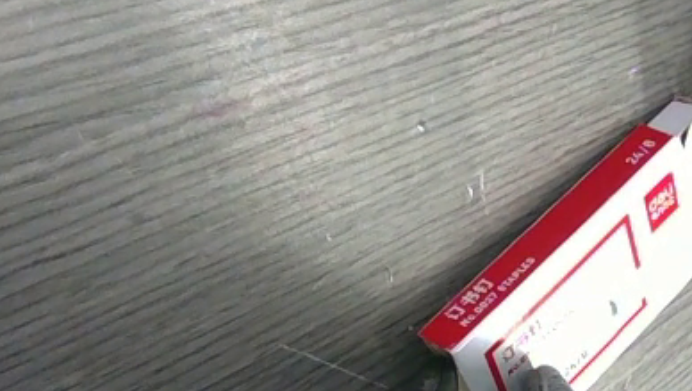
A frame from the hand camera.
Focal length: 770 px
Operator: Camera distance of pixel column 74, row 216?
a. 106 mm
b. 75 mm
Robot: a
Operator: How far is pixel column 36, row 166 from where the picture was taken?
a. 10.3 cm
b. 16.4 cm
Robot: a
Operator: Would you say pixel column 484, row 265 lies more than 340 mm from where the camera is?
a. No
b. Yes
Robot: a
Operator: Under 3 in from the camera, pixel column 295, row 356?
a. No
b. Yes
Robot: a
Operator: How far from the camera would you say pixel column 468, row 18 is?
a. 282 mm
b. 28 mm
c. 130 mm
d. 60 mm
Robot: c
